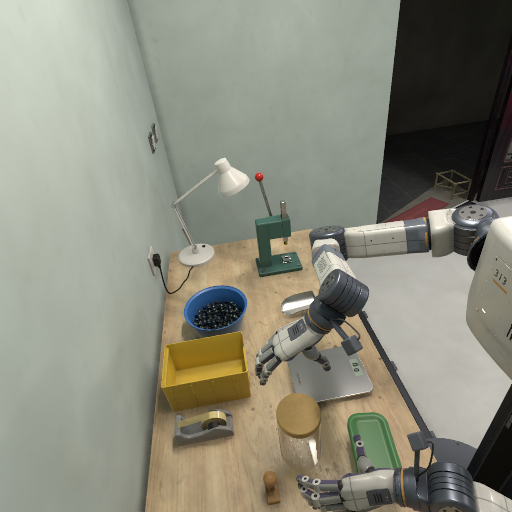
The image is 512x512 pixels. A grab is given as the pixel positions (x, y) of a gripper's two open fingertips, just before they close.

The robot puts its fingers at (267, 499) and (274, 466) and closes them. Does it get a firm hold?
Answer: No

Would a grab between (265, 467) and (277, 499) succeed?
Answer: Yes

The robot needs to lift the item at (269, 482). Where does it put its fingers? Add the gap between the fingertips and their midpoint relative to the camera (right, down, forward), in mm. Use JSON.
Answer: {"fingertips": [[260, 485], [282, 480]], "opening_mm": 51, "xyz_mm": [34, 514, 802]}

